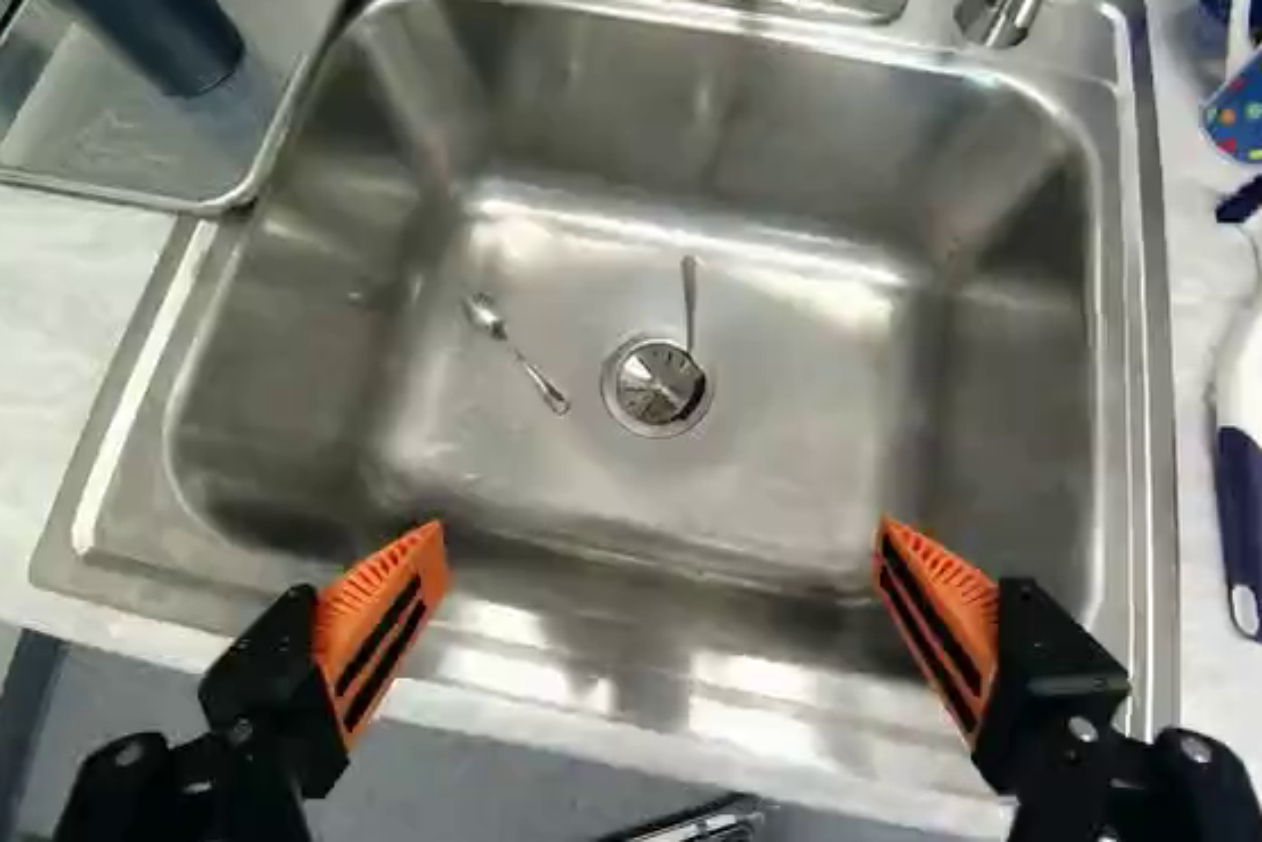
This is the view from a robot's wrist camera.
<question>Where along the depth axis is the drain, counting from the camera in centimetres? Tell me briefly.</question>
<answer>Around 41.6 cm.</answer>
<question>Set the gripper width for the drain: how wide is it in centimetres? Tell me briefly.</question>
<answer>Best guess: 8.1 cm.</answer>
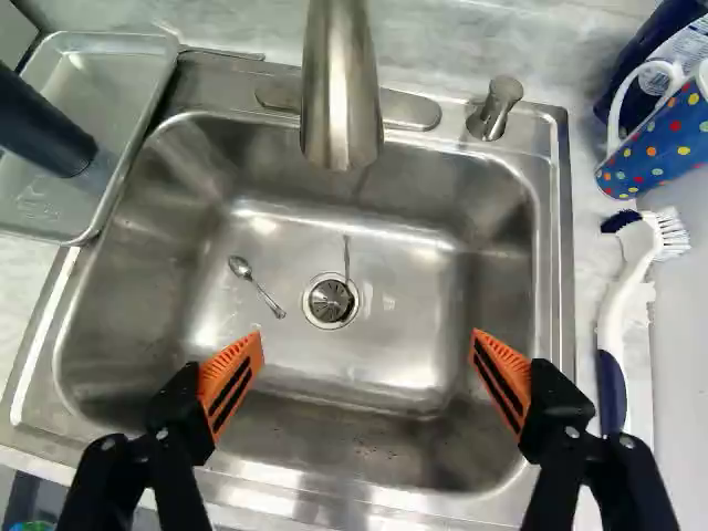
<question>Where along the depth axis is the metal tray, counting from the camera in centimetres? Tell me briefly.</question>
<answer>Around 37.7 cm.</answer>
